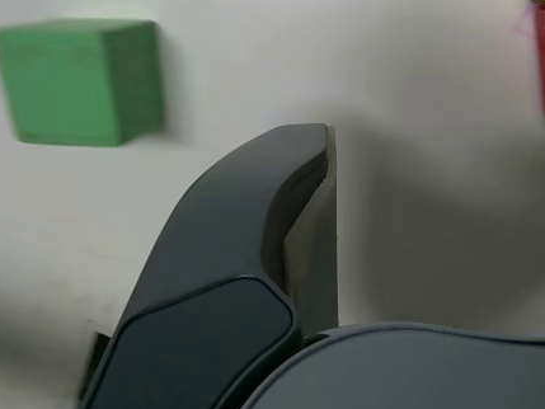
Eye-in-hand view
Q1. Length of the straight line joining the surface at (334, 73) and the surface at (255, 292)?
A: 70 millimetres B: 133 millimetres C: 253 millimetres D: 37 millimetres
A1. B

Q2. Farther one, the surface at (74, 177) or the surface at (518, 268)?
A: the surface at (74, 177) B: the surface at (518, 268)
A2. A

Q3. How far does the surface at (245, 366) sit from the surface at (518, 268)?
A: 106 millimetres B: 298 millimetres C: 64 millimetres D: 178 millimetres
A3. D

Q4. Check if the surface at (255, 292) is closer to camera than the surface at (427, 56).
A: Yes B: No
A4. A

